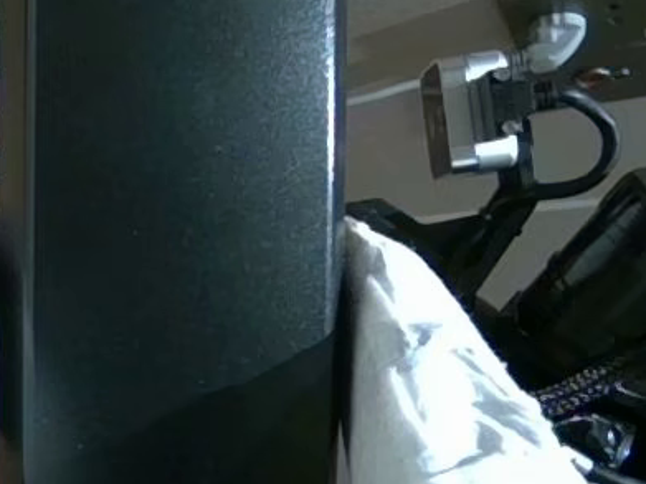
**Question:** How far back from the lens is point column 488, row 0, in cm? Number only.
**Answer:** 75.2

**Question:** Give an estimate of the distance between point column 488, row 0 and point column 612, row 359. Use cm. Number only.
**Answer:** 41.3

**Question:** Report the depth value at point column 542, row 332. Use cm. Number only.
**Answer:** 39.7

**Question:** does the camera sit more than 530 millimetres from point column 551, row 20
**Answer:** Yes.

